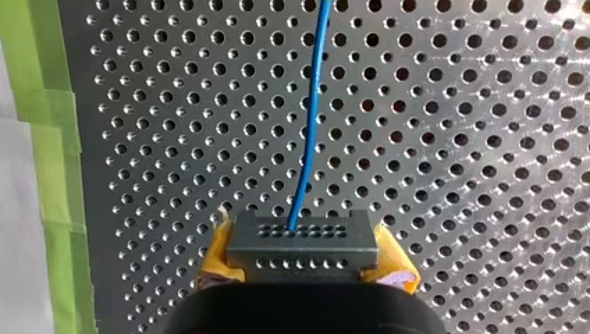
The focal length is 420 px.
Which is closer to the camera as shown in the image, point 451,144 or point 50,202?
point 451,144

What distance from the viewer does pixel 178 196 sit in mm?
319

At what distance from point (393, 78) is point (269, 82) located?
0.081 meters

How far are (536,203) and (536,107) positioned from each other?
0.208 feet

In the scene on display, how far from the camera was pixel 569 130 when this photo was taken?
259 mm

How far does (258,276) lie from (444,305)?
23.7 cm

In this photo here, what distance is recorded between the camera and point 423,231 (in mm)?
295

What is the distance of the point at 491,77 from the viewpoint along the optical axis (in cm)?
25.7

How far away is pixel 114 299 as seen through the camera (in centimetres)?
36.2

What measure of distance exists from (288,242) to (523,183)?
0.218m

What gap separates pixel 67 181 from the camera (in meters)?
0.332

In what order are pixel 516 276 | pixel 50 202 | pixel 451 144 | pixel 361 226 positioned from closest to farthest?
1. pixel 361 226
2. pixel 451 144
3. pixel 516 276
4. pixel 50 202

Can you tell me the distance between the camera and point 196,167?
12.16 inches

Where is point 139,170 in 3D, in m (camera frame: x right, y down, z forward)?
(-0.119, -0.006, 0.318)

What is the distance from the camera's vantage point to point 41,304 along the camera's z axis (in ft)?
1.249

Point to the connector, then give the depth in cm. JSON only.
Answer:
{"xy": [301, 244], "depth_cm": 11.5}

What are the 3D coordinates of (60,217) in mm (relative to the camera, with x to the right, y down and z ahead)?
(-193, 32, 344)

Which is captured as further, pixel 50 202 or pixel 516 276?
pixel 50 202
